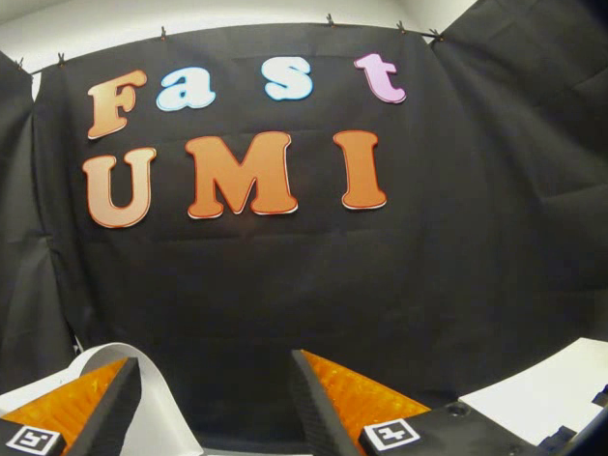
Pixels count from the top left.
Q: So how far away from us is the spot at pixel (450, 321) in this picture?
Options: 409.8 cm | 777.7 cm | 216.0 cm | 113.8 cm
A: 113.8 cm
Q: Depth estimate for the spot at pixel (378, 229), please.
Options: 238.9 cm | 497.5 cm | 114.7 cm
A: 114.7 cm
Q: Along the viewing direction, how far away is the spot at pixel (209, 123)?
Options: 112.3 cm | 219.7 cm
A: 112.3 cm
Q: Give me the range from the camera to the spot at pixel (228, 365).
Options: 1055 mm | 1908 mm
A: 1055 mm
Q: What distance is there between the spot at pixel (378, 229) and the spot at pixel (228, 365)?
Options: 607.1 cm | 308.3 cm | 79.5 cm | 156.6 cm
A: 79.5 cm
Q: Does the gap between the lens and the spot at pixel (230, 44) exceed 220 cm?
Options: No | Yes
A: No
